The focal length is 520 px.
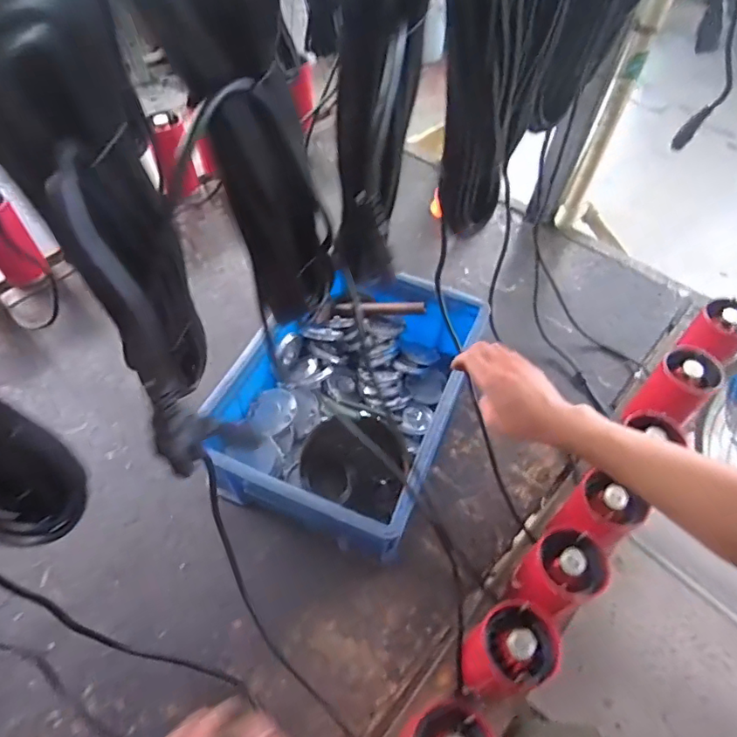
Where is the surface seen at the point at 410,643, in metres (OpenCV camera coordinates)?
(0.054, 0.352, 0.662)

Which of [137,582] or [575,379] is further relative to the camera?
[575,379]

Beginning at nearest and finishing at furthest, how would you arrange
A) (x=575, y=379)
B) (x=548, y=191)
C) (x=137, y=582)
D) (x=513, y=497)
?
1. (x=137, y=582)
2. (x=513, y=497)
3. (x=575, y=379)
4. (x=548, y=191)

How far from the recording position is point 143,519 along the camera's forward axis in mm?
741

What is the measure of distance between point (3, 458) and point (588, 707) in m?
1.50

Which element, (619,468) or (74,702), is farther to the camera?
(74,702)

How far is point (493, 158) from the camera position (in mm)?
506

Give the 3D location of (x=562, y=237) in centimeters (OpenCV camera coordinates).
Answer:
(42.7, -28.9, 113.5)

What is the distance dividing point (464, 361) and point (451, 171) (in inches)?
8.60

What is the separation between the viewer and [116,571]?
703 mm

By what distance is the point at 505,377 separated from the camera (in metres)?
0.58

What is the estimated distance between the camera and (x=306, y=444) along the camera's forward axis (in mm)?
712

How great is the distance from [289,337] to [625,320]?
2.127 feet

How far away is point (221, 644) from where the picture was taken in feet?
2.15

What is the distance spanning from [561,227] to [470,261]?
0.696ft

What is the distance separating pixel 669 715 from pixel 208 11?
72.81 inches

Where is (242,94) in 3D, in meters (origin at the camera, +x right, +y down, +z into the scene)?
(-0.070, -0.151, 0.285)

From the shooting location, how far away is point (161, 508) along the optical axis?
29.35 inches

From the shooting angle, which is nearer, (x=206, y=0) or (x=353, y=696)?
(x=206, y=0)

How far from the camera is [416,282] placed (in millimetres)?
817

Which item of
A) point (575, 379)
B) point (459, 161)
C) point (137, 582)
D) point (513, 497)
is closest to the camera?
point (459, 161)

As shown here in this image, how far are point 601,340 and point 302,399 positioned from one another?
56.2cm

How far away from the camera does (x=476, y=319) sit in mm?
792
